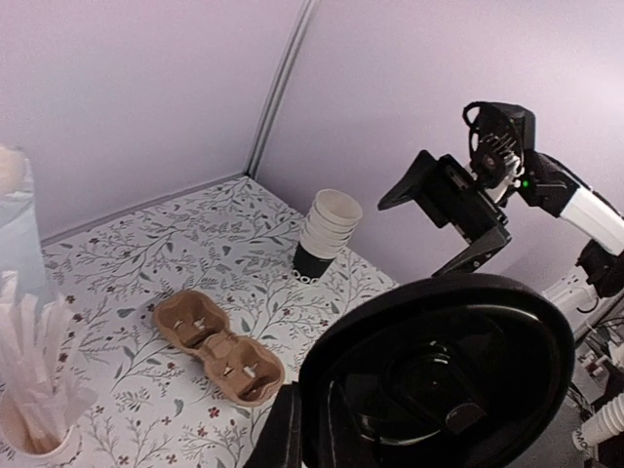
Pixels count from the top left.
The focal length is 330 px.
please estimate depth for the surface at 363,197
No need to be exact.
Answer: The surface at 363,197 sits about 0.85m away.
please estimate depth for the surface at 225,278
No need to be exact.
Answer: The surface at 225,278 sits about 0.61m away.
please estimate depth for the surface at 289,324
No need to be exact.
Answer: The surface at 289,324 sits about 0.58m away.
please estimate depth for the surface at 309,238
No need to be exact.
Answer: The surface at 309,238 sits about 0.60m away.
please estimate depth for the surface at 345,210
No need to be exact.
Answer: The surface at 345,210 sits about 0.61m away.
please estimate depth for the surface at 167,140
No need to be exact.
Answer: The surface at 167,140 sits about 0.66m away.
